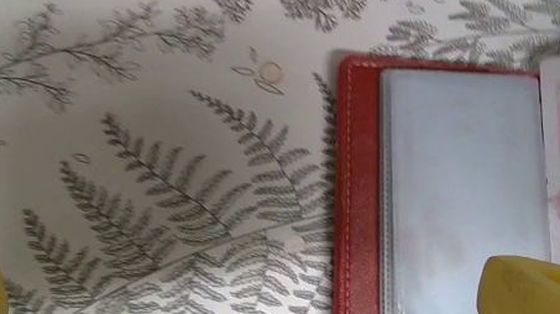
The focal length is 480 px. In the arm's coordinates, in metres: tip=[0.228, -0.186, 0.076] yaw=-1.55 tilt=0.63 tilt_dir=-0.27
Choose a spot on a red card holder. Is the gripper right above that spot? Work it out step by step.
Red card holder: pixel (357, 226)
Going straight down, the gripper lands at: (201, 240)
Error right in the image ≈ 0.051 m
Error up in the image ≈ 0.003 m
Image right, in the arm's axes = (cos(yaw), sin(yaw)) = (cos(-1.55), sin(-1.55)) = (0.021, -1.000)
Image up, in the arm's axes = (-sin(yaw), cos(yaw)) = (1.000, 0.021)
Move = error right × image right + error up × image up = 0.051 × (0.021, -1.000) + 0.003 × (1.000, 0.021) = (0.004, -0.051) m
New position = tip + move = (0.228, -0.186) + (0.004, -0.051) = (0.232, -0.237) m
Length of the move = √(0.004² + (-0.051)²) = 0.051 m
Lined up (within 0.02 m)? 0.051 ≥ 0.02, so no
